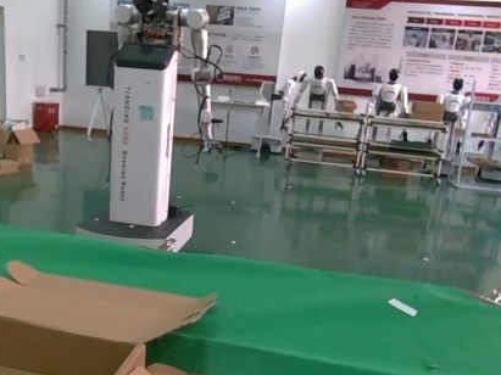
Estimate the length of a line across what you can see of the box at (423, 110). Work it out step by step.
Actual size ~ 34.9 cm
Edges: (413, 109), (443, 112)
Size in the image = sqrt((443 - 413)**2 + (112 - 109)**2) = 30 px
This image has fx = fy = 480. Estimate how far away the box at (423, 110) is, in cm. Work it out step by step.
Depth = focal length * actual size / size in the image = 480 * 34.9 / 30 = 558.4 cm
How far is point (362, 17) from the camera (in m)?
6.095
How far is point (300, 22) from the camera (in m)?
6.238
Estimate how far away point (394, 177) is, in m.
5.851
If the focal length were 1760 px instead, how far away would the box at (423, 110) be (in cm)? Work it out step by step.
Depth = focal length * actual size / size in the image = 1760 * 34.9 / 30 = 2047.5 cm
